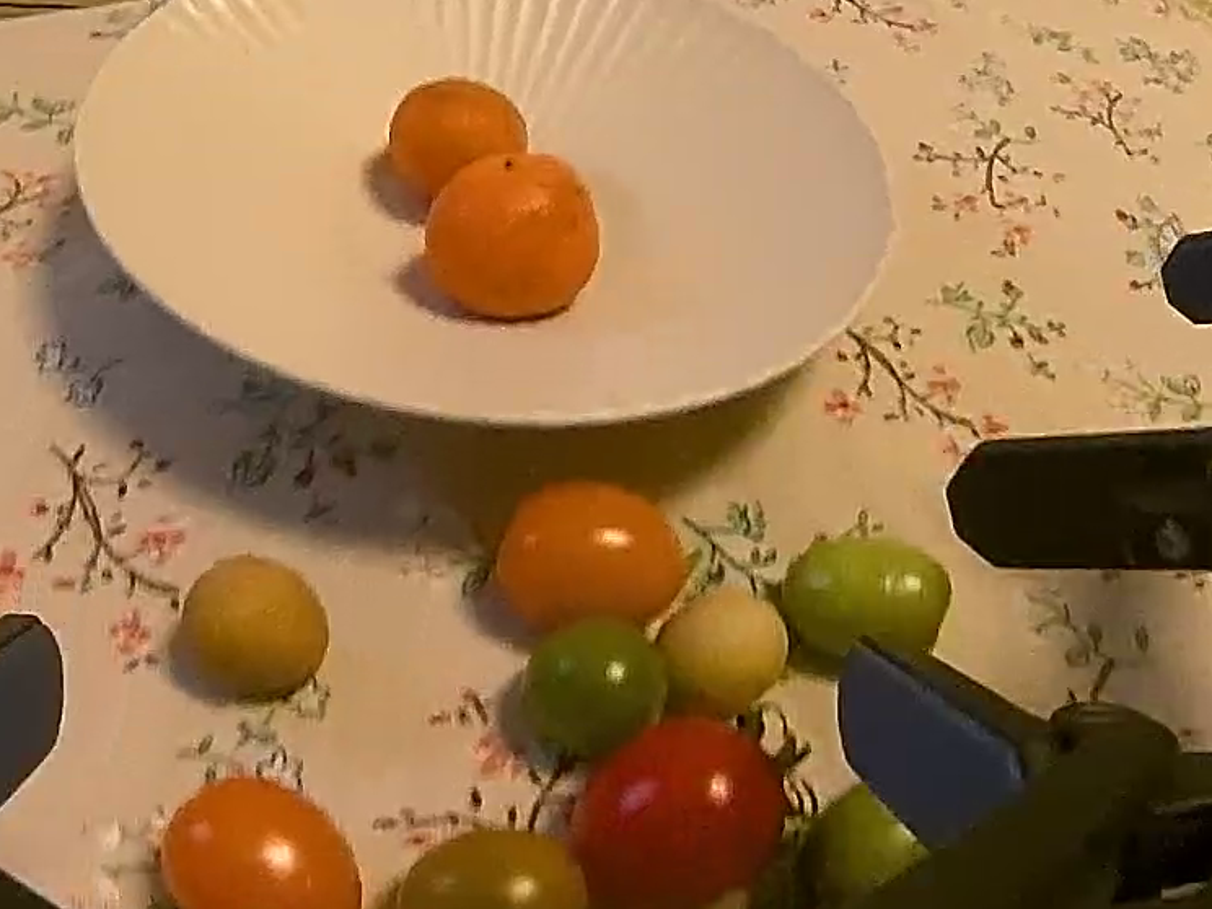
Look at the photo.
Is the orange tomato located at (x=582, y=553) over 0.076 metres wide? Answer in JSON.
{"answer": false}
Considering only the image's vertical axis, to reach the white plate located at (x=228, y=140), which way does the orange tomato located at (x=582, y=553) need to move? Answer in JSON.
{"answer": "up"}
Does the pale round fruit located at (x=256, y=634) need to move down or up in the image so that it reaches the red tomato located at (x=681, y=818)? Answer in JSON.
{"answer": "down"}
